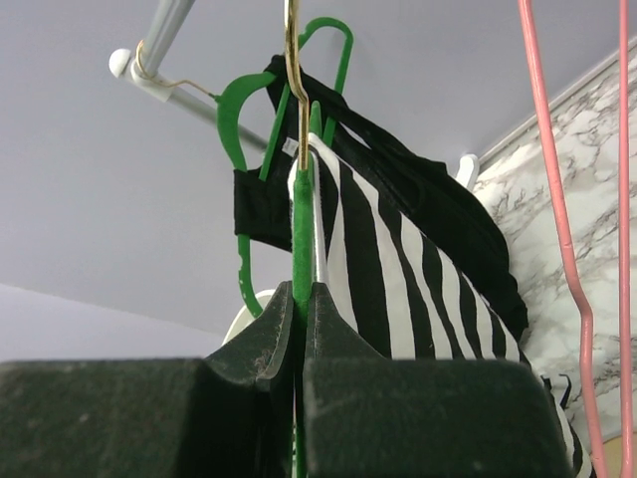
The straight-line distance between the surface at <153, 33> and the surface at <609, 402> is 589mm.
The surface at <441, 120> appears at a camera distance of 666mm.
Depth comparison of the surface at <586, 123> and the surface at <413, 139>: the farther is the surface at <413, 139>.
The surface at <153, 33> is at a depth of 308mm.
